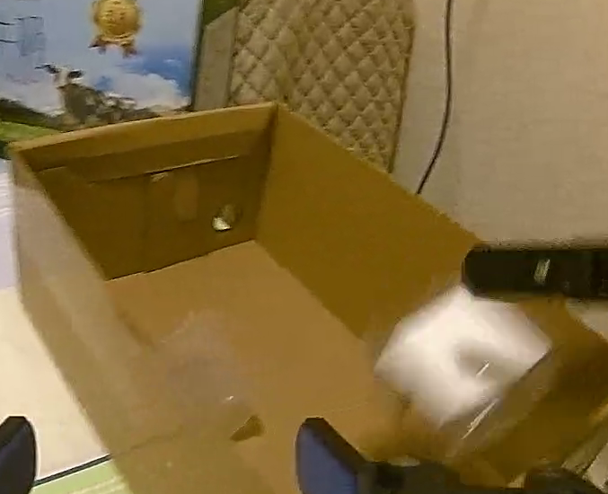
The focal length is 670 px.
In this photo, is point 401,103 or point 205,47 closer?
point 205,47

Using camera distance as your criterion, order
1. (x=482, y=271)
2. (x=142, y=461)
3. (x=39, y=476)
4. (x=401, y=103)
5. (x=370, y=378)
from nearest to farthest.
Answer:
(x=482, y=271), (x=142, y=461), (x=39, y=476), (x=370, y=378), (x=401, y=103)

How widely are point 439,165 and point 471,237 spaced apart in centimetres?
62.2

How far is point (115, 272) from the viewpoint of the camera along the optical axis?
48.6cm

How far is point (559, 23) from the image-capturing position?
2.549ft

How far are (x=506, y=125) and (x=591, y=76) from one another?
0.494 feet

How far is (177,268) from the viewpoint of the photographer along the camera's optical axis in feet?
1.699

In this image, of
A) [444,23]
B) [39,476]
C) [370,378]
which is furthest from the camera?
[444,23]

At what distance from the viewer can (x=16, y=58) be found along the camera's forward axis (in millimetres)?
544

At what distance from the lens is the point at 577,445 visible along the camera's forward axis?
10.78 inches

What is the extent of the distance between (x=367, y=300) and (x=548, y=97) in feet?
1.637

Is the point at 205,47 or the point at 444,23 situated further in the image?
the point at 444,23

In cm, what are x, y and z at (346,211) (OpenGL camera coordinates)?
(3.0, 2.5, -47.0)

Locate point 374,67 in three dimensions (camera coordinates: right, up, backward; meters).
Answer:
(0.104, 0.250, -0.920)

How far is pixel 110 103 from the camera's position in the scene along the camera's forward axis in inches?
21.72

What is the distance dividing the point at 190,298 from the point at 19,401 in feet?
0.512

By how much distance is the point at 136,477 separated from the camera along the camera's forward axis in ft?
1.077

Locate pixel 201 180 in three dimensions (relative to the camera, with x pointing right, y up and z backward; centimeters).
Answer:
(-7.5, 4.9, -49.1)

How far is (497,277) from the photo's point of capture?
24.1 cm

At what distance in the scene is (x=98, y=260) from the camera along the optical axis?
0.470 meters

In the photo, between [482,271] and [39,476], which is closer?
[482,271]

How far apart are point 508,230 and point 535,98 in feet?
0.620

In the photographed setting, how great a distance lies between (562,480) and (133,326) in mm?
212
